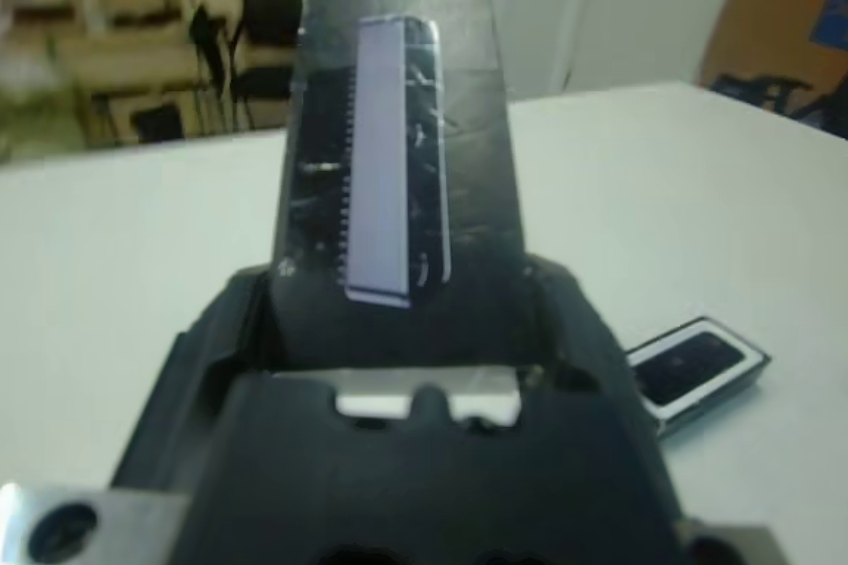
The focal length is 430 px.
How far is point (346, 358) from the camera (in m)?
0.085
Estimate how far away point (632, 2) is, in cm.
230.2
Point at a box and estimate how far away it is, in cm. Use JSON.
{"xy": [402, 265], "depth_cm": 9.2}
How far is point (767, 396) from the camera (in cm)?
27.5
